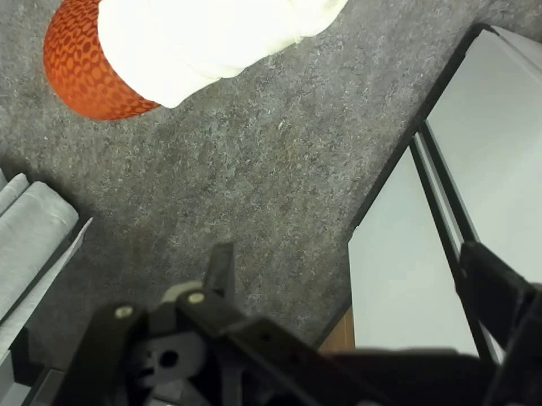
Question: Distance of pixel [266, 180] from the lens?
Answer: I'd estimate 1.61 metres.

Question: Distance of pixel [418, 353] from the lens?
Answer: I'd estimate 0.10 metres.

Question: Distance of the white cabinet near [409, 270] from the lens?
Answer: I'd estimate 1.04 metres.

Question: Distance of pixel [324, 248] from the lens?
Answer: I'd estimate 1.76 metres.

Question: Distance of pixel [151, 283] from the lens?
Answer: I'd estimate 2.05 metres.

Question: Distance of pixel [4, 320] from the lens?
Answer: I'd estimate 1.34 metres.

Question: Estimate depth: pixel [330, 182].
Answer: Looks like 1.56 metres.

